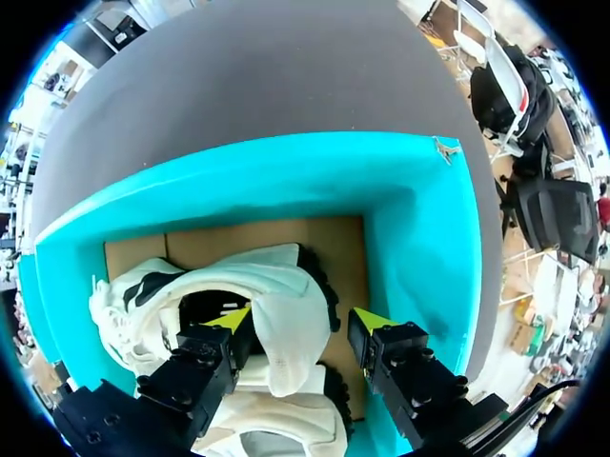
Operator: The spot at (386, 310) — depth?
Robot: 0.140 m
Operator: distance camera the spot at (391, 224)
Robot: 0.122 m
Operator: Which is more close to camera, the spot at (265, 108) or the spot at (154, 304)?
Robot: the spot at (154, 304)
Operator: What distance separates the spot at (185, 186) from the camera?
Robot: 0.062 m
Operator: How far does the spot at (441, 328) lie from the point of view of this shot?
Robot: 0.068 m
